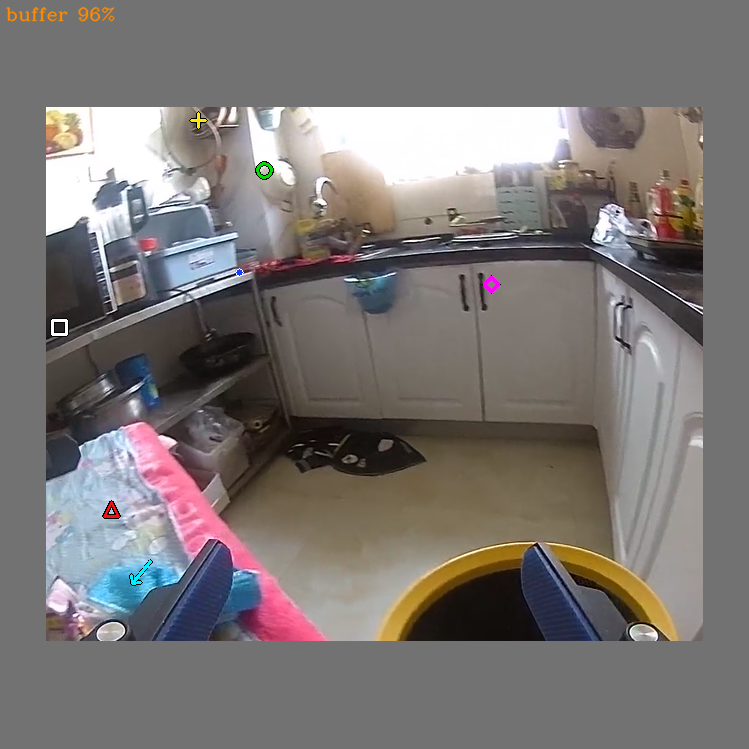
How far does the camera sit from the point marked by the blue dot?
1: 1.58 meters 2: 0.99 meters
1: 1.58 meters
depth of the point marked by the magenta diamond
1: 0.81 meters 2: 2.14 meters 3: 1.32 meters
3: 1.32 meters
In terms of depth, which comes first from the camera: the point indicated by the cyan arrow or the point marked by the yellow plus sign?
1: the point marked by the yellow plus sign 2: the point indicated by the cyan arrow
2: the point indicated by the cyan arrow
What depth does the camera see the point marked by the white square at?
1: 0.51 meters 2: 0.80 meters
2: 0.80 meters
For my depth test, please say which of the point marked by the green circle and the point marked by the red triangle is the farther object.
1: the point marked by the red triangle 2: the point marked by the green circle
2: the point marked by the green circle
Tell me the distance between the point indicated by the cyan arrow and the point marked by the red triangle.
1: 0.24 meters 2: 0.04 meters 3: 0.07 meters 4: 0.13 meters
1: 0.24 meters
